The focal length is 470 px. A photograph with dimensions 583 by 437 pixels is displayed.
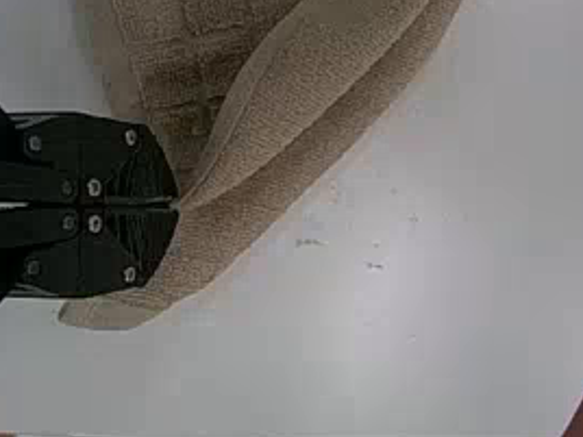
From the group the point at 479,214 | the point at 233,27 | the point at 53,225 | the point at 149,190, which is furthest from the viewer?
the point at 479,214

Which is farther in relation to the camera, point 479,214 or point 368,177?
point 479,214

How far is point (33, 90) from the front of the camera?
0.21 m

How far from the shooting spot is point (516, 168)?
301 millimetres

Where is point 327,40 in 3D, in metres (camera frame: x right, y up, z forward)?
(0.015, 0.076, 0.197)

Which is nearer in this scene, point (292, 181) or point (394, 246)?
point (292, 181)

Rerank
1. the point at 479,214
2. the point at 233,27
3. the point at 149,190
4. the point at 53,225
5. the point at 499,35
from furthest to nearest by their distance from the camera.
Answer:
the point at 479,214 → the point at 499,35 → the point at 233,27 → the point at 149,190 → the point at 53,225

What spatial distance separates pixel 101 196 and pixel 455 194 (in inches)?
8.32

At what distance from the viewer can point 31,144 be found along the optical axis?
140 mm

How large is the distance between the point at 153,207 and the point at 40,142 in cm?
5.3

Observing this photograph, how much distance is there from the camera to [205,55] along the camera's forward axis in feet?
0.70

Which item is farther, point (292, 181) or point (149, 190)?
point (292, 181)

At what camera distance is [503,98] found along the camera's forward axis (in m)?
0.28

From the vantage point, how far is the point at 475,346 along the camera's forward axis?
0.34 meters

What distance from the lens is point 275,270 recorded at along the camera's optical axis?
270 millimetres

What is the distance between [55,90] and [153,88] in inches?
1.56

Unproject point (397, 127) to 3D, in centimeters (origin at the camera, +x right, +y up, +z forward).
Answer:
(6.1, 5.2, 26.4)

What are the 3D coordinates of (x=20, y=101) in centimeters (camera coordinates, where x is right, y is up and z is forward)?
(-11.2, 4.9, 20.6)

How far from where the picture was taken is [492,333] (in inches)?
13.58

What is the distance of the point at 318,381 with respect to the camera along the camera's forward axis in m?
0.31

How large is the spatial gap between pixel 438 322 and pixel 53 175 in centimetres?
26.3

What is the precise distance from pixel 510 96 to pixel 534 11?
0.168 ft

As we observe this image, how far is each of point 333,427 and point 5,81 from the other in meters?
0.28
